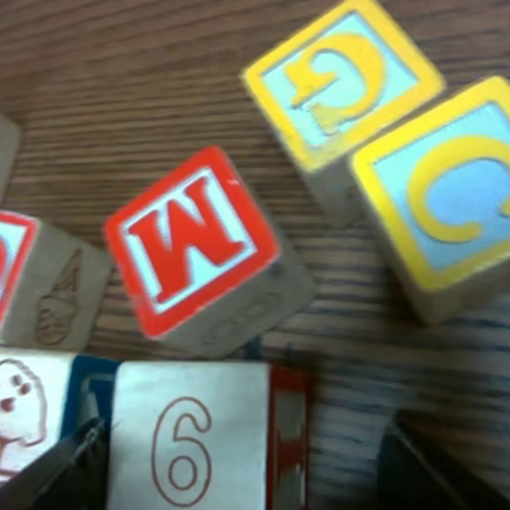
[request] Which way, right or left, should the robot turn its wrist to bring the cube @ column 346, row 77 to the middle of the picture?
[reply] Right
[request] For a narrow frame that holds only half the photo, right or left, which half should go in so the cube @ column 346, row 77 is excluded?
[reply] Left
